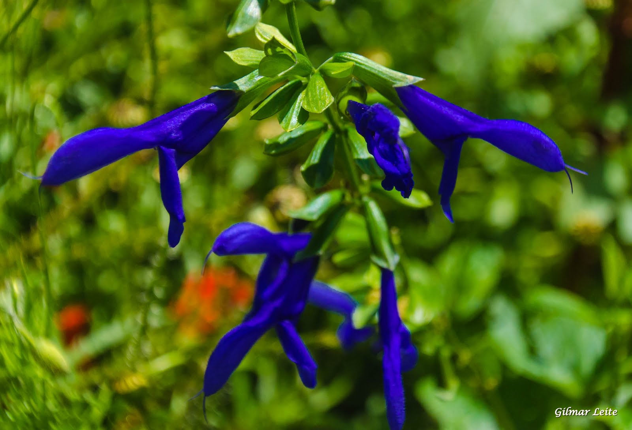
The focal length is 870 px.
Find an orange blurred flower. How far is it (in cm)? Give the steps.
Pixel: (210, 299)
Edges: (179, 319), (245, 279)
Size in pixels = sqrt((245 - 179)^2 + (319 - 279)^2) = 77 px
Physical size ≈ 2.5 cm
Distance = focal length * physical size / size in pixels = 870 * 2.5 / 77 = 28.2 cm
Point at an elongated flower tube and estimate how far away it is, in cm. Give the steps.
Pixel: (148, 134)
Edges: (42, 178), (233, 108)
Size in pixels = sqrt((233 - 42)^2 + (178 - 108)^2) = 203 px
Physical size ≈ 4.2 cm
Distance = focal length * physical size / size in pixels = 870 * 4.2 / 203 = 18.0 cm
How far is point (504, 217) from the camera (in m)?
0.30
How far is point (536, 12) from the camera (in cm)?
28.3
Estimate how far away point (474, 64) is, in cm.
28.4
